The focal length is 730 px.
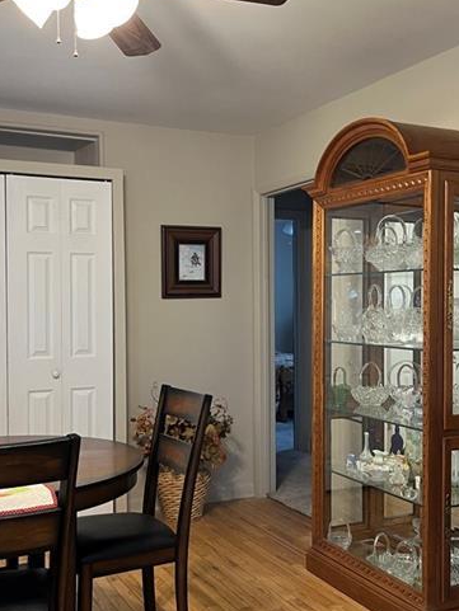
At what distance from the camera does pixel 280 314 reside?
8224 mm

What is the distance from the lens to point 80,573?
8.78 ft

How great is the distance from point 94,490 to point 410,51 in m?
2.45

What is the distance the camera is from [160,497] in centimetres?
473

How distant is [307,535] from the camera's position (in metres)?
4.36

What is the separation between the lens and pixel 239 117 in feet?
15.6

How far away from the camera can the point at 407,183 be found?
3095 millimetres

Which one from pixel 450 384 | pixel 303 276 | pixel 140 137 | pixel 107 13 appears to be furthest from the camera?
pixel 303 276

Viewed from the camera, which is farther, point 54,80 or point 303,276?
point 303,276

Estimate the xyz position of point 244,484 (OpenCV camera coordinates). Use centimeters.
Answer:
(11, 130, 527)

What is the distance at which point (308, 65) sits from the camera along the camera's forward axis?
3649 mm

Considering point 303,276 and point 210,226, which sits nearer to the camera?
point 210,226

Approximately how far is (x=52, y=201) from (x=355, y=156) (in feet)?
6.29

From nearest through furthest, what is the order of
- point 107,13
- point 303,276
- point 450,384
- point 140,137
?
point 107,13
point 450,384
point 140,137
point 303,276

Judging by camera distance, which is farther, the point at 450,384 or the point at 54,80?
the point at 54,80

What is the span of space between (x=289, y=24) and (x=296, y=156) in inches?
66.5

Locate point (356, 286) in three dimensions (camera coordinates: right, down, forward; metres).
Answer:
(0.62, -0.09, 3.57)

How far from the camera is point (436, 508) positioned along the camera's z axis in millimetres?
2970

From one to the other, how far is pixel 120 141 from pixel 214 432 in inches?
79.5

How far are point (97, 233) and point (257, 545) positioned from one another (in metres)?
2.10

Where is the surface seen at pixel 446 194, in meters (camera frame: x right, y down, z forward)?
(0.90, -0.46, 2.98)

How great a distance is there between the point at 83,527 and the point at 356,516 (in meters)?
1.38

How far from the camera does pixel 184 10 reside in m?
2.96
